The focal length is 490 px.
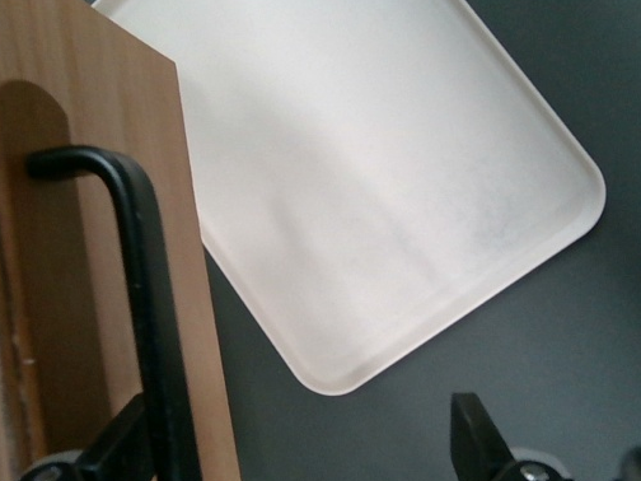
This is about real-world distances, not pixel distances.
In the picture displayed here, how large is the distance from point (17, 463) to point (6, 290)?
4.3cm

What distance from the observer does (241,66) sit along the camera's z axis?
0.395 metres

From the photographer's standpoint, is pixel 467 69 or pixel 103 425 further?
pixel 467 69

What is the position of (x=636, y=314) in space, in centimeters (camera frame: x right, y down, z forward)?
(22.4, 5.3, 33.9)

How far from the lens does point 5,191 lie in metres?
0.131

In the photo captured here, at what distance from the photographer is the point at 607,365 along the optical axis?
346 millimetres

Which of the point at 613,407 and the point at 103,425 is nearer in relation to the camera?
the point at 103,425

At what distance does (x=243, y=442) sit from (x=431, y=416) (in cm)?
16.0

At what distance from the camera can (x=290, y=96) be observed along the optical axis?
0.386 metres

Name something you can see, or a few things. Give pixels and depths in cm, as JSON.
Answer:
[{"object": "handle", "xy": [155, 309], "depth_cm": 12.5}]

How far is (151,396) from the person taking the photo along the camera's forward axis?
12.4 centimetres

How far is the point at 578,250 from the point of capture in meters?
0.345

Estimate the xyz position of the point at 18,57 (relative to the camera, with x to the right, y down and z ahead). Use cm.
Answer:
(-9.0, -5.4, 14.6)

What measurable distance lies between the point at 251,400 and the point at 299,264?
0.406 feet

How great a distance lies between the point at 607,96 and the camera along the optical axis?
334 millimetres

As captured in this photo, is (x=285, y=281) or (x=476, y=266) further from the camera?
(x=285, y=281)

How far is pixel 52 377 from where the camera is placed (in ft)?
0.444

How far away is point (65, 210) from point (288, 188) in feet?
0.814
